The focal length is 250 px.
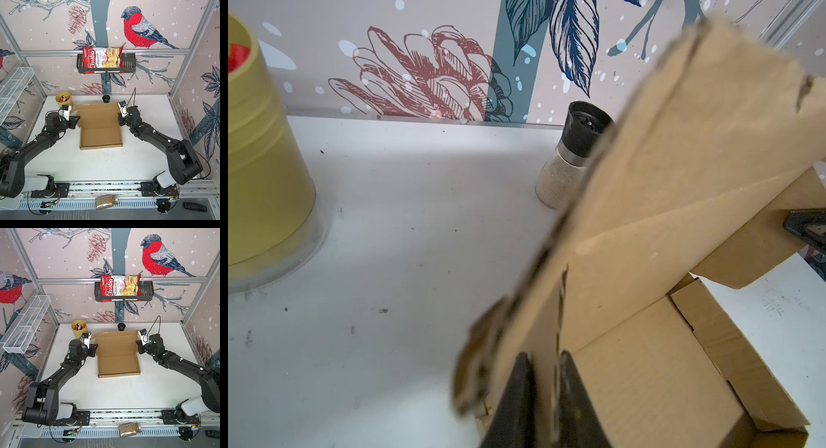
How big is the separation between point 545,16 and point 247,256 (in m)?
0.441

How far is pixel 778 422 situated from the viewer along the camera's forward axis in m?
0.255

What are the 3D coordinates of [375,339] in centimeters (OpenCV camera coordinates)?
(-12.6, 9.0, 22.2)

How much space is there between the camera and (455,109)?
44.1 centimetres

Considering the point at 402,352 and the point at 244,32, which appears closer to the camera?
the point at 244,32

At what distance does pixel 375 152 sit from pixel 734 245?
43.4 cm

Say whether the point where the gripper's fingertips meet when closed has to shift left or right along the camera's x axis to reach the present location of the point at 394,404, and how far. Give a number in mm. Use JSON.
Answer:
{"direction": "left", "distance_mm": 105}

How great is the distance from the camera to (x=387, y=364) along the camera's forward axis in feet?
0.704

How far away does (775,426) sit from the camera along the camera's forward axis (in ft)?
0.843

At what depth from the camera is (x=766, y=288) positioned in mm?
423

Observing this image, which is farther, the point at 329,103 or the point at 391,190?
the point at 329,103

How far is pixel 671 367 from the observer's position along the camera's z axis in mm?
280

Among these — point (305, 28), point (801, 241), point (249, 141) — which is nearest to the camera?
point (249, 141)

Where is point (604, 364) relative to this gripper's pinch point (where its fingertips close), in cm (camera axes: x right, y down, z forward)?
(7.6, 8.7, 16.5)

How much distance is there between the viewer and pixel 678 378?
0.274 metres

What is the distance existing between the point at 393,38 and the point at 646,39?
1.475 ft

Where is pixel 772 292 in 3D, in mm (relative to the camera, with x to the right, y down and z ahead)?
(435, 114, 421)

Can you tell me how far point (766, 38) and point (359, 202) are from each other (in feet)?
2.942

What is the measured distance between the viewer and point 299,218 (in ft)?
0.681

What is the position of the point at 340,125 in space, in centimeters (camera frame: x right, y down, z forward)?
(-23.9, -11.8, 33.8)

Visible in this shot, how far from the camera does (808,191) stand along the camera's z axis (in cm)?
20.2

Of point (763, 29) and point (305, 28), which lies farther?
point (763, 29)

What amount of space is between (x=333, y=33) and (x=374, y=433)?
0.399 meters

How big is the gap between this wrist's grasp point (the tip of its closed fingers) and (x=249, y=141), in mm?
192

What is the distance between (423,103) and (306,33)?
0.143 metres

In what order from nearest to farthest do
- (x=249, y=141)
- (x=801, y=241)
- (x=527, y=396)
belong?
(x=527, y=396), (x=249, y=141), (x=801, y=241)

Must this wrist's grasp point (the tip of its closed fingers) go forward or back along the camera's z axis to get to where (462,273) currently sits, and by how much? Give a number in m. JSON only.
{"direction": "forward", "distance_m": 0.180}
